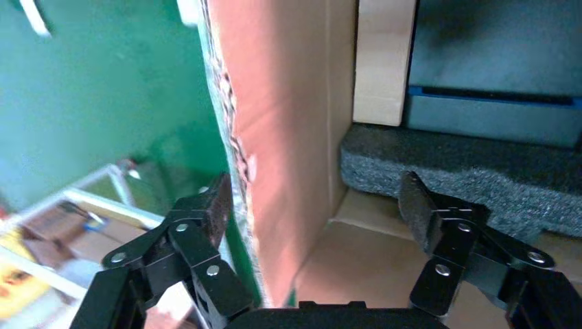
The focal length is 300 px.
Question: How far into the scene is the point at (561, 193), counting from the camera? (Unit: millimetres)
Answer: 253 millimetres.

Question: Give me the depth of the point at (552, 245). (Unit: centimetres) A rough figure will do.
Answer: 31 centimetres.

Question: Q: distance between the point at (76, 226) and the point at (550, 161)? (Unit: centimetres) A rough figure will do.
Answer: 153 centimetres.

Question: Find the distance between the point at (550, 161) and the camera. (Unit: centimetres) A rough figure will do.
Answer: 28 centimetres.

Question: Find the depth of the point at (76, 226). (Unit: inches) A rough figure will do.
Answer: 49 inches.

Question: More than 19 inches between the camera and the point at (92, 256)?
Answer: Yes.

